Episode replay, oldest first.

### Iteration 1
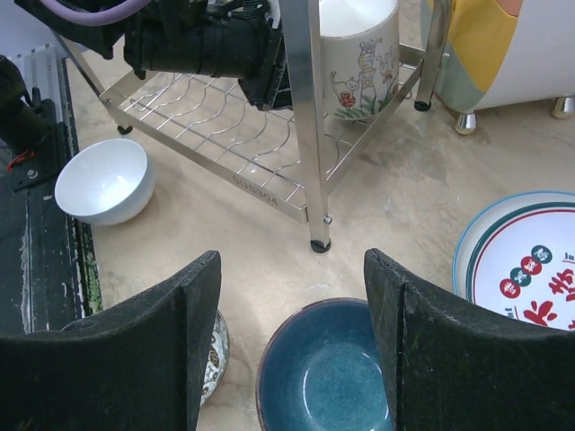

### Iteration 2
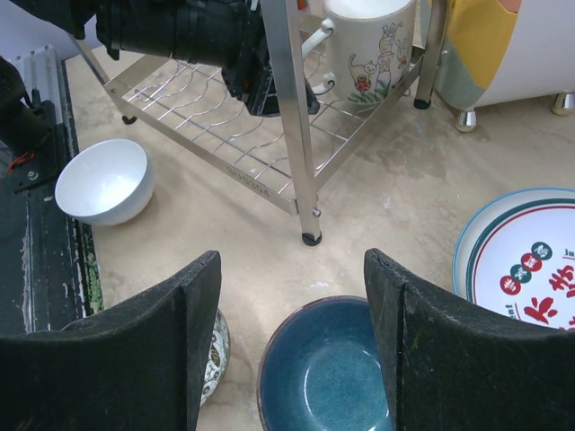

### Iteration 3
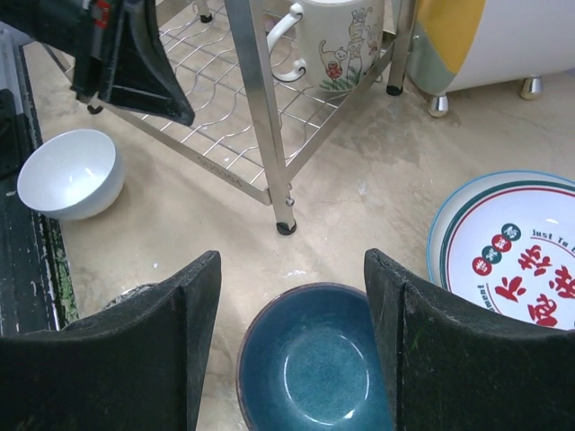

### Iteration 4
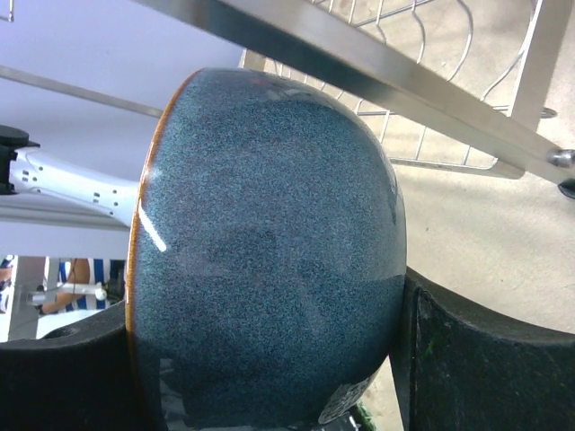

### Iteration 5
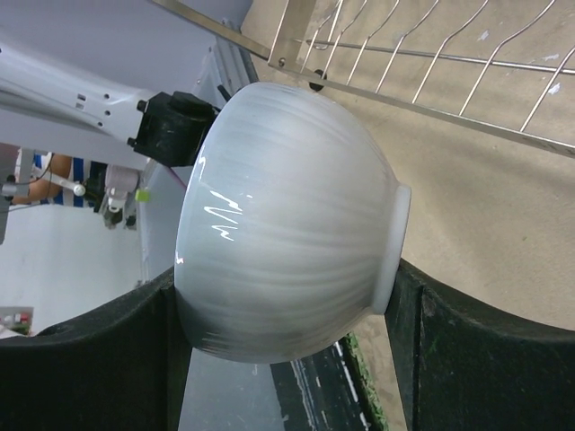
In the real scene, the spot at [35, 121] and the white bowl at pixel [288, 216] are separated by 1028 mm, point to point.
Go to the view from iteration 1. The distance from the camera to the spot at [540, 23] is 309 mm.
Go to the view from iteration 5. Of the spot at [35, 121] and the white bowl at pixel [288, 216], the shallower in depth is the white bowl at pixel [288, 216].
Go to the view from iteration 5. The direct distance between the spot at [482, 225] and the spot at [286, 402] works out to 269 mm.
